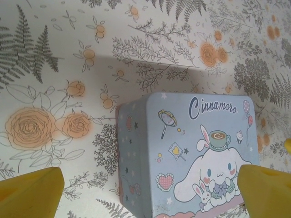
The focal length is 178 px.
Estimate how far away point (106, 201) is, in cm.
19.7
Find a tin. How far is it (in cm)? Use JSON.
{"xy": [200, 155], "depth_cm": 17.7}
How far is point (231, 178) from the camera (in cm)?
20.0
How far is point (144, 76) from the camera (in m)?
0.24
